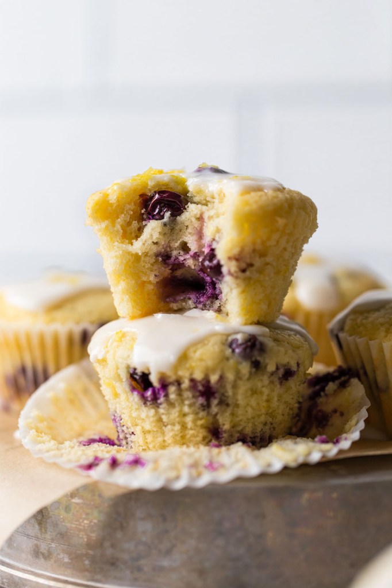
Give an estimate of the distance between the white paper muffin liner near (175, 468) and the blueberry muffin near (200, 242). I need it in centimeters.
Looks like 8 cm.
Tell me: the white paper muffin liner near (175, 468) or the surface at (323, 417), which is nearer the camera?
The nearer one is the white paper muffin liner near (175, 468).
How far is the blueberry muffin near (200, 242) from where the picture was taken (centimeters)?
The camera is 31 cm from the blueberry muffin near (200, 242).
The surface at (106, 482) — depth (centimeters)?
Maybe 27 cm.
